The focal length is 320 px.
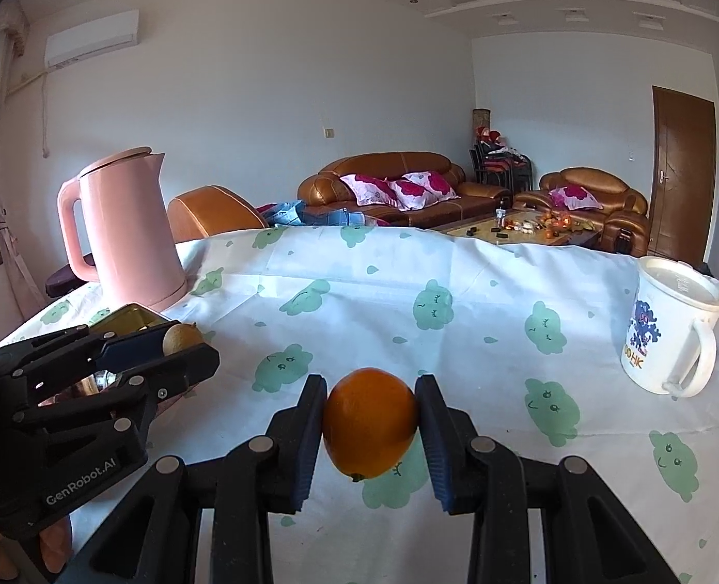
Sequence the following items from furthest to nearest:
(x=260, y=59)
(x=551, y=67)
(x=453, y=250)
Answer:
(x=551, y=67) > (x=260, y=59) > (x=453, y=250)

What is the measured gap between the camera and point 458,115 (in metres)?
3.72

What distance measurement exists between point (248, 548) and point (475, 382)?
216 millimetres

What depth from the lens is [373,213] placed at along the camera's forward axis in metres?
2.15

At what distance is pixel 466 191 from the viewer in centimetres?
320.9

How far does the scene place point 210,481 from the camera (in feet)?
0.21

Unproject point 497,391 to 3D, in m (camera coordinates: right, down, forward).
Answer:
(0.104, 0.075, 0.214)

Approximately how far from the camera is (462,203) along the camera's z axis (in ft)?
9.36

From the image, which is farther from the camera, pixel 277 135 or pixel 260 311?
pixel 277 135

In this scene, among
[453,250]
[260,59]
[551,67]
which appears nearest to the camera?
[453,250]

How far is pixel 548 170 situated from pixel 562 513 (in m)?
4.45

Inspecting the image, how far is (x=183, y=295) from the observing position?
42.5cm

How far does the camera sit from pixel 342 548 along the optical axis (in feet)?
0.40

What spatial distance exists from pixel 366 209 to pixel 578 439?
2.14 m

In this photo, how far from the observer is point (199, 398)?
0.23m

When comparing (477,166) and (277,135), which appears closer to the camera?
(277,135)

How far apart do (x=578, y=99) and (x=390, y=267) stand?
167.65 inches

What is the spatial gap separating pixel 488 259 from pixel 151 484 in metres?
0.35

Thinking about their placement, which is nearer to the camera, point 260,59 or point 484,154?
point 260,59

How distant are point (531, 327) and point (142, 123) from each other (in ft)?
8.75

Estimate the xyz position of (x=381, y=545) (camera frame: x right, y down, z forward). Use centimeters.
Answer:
(1.0, 12.7, 12.2)

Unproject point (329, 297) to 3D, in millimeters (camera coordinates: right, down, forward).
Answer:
(-35, 6, 363)

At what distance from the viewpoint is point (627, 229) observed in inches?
84.58
